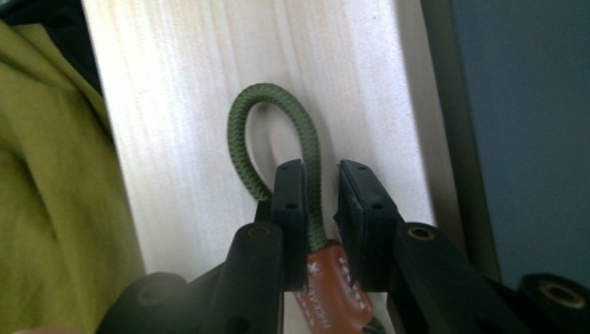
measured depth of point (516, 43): 10.1 cm
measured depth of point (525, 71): 10.2 cm
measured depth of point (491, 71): 10.3 cm
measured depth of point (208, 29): 12.1 cm
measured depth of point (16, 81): 18.5 cm
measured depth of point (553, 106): 10.1 cm
